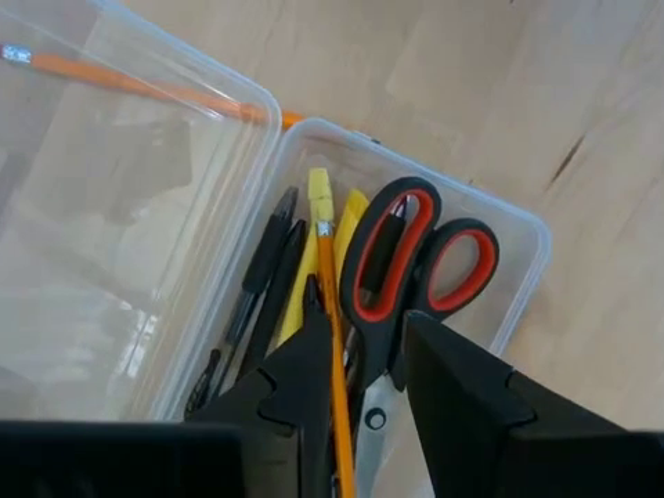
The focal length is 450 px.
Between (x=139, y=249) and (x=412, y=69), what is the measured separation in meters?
0.162

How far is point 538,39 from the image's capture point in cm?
22.2

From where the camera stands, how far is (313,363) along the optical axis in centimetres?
7.6

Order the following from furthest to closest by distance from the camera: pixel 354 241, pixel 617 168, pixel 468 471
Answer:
pixel 617 168 > pixel 354 241 > pixel 468 471

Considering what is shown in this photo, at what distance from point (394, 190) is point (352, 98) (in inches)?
2.16

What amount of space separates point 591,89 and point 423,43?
0.086 metres

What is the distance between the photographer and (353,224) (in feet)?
0.688

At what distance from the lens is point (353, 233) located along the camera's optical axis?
0.205 m

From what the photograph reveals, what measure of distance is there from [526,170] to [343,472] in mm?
176

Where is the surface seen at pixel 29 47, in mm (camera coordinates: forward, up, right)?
(210, 98, -147)

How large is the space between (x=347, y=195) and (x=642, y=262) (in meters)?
0.155

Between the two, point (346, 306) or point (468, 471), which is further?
point (346, 306)

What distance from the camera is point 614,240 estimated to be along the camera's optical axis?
0.766 feet

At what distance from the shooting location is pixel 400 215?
0.692ft

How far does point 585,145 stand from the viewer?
228mm

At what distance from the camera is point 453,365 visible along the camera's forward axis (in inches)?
2.98

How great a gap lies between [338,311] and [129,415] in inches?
4.90

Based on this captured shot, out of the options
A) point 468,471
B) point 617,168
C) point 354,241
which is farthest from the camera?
point 617,168

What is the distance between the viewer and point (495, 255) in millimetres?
217

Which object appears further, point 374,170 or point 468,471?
point 374,170

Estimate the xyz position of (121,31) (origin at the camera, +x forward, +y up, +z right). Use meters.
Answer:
(0.211, 0.105, -0.102)

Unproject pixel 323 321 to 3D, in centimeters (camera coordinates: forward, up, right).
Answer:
(9.7, -1.6, -0.2)

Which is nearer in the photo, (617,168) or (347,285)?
(347,285)
